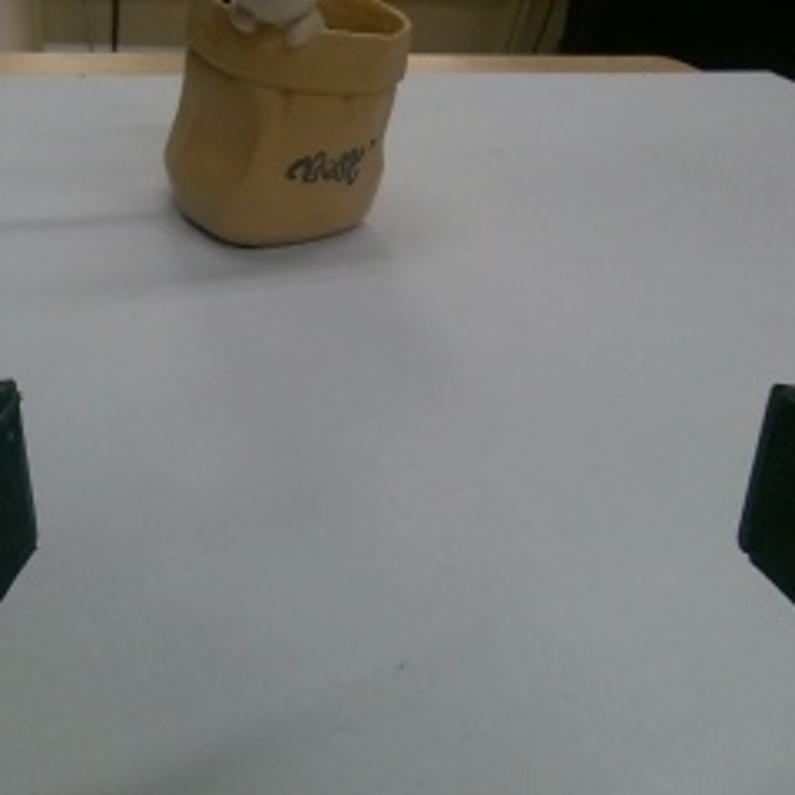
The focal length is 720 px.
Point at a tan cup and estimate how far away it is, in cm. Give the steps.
Position in the image: (273, 150)
Opposite edges: (178, 99), (381, 135)
Apparent size = √((381 - 178)² + (135 - 99)²) = 206 px
Physical size ≈ 7.4 cm
Depth = focal length × physical size / apparent size = 720 × 7.4 / 206 = 25.9 cm
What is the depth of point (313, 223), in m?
0.27
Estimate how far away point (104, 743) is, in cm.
13.1
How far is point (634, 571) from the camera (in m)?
0.18
